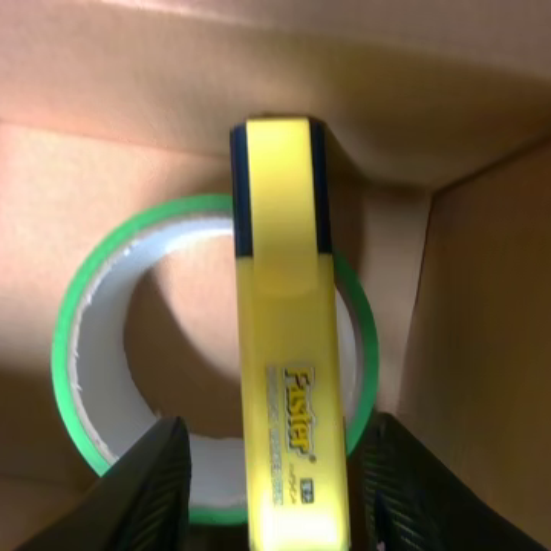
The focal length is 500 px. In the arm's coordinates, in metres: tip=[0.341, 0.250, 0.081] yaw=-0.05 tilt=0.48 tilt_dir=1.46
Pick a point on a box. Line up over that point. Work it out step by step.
Box: at (14, 120)
Going straight down, the gripper lands at: (270, 425)
Error right in the picture ≈ -0.093 m
Error up in the picture ≈ 0.093 m
Picture right, in the arm's axes = (cos(yaw), sin(yaw)) = (cos(-0.05), sin(-0.05)) = (0.999, -0.050)
Picture up, in the arm's axes = (-sin(yaw), cos(yaw)) = (0.050, 0.999)
Move = error right * picture right + error up * picture up = -0.093 * (0.999, -0.050) + 0.093 * (0.050, 0.999) = (-0.088, 0.098) m
Target = tip + move = (0.341, 0.250) + (-0.088, 0.098) = (0.253, 0.348) m
Length of the move = sqrt((-0.088)^2 + 0.098^2) = 0.132 m
Lined up before moving (within 0.02 m)? 0.132 >= 0.02, so no
